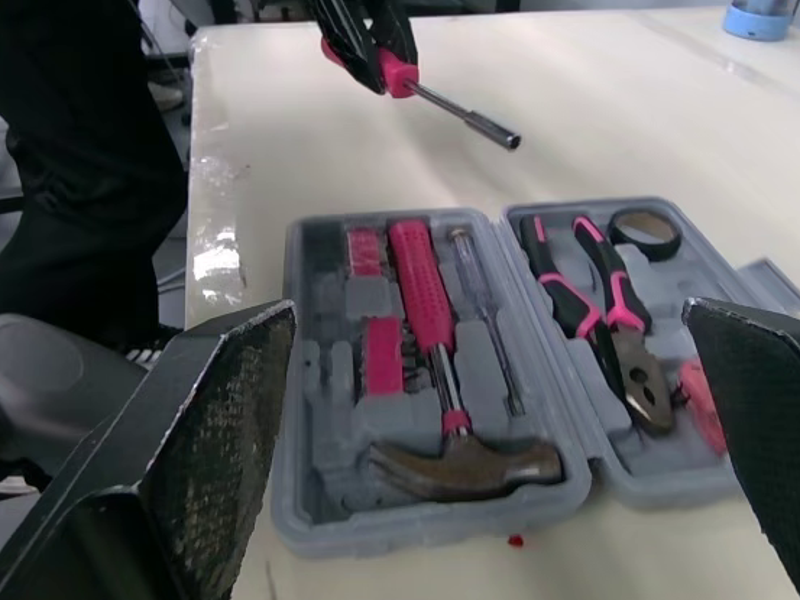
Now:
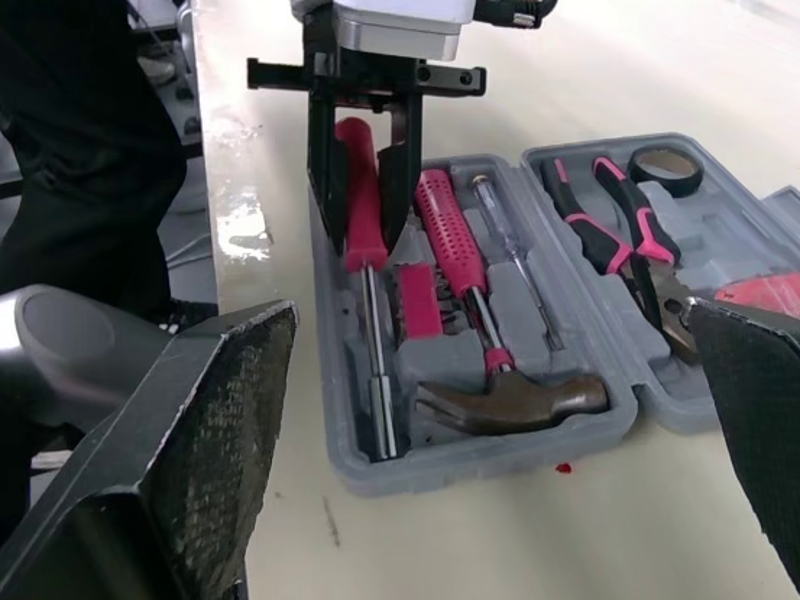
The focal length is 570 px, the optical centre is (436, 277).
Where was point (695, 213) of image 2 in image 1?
[670, 279]
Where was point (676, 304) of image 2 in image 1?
[641, 373]
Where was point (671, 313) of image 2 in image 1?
[636, 382]
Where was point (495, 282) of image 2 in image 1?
[461, 340]
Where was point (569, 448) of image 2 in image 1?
[519, 521]
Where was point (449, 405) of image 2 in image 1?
[399, 467]
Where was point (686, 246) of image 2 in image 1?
[658, 313]
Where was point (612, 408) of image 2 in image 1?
[566, 481]
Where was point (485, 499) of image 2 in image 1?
[430, 569]
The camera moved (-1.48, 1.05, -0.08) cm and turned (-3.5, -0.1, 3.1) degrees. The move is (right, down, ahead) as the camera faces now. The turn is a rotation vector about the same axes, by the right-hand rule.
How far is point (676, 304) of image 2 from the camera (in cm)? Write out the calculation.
Same point in image 1: (641, 373)
Lens distortion: small
Corrected for the turn = (641, 373) rotated by (3.5, 0.1, -3.1) degrees = (644, 326)
Disparity in x = 644 - 676 = -32 px
Pixels from centre = 644 - 436 = 208 px
Depth = (focal length * move right - pixels from centre * move ahead) / disparity = (570 * (-1.48) - 208 * (-0.08)) / (-32) = (-843.6 - (-16.64)) / (-32) = -826.96 / (-32) = 25.8 cm
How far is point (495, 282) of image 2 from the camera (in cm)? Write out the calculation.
Same point in image 1: (461, 340)
Lens distortion: small
Corrected for the turn = (461, 340) rotated by (3.5, 0.1, -3.1) degrees = (464, 304)
Disparity in x = 464 - 495 = -31 px
Pixels from centre = 464 - 436 = 28 px
Depth = (focal length * move right - pixels from centre * move ahead) / disparity = (570 * (-1.48) - 28 * (-0.08)) / (-31) = (-843.6 - (-2.24)) / (-31) = -841.36 / (-31) = 27.1 cm
